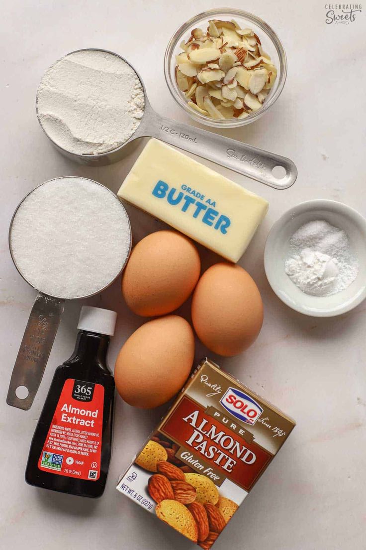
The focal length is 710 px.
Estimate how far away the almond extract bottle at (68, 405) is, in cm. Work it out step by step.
Edge pixels: (99, 308), (62, 493)
True size ~ 11.2 cm
Size in pixels = sqrt((99 - 62)**2 + (493 - 308)**2) = 189 px
Depth = focal length * true size / size in pixels = 710 * 11.2 / 189 = 42.1 cm
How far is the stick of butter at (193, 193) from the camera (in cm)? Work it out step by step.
Edge pixels: (133, 164), (255, 233)
True size ~ 8.2 cm
Size in pixels = sqrt((255 - 133)**2 + (233 - 164)**2) = 140 px
Depth = focal length * true size / size in pixels = 710 * 8.2 / 140 = 41.6 cm
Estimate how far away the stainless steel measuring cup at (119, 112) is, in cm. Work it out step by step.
Edge pixels: (38, 122), (290, 160)
True size ~ 15.3 cm
Size in pixels = sqrt((290 - 38)**2 + (160 - 122)**2) = 255 px
Depth = focal length * true size / size in pixels = 710 * 15.3 / 255 = 42.6 cm
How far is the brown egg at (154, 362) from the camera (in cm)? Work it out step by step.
Edge pixels: (154, 319), (154, 408)
True size ~ 5.0 cm
Size in pixels = 408 - 319 = 89 px
Depth = focal length * true size / size in pixels = 710 * 5.0 / 89 = 39.9 cm
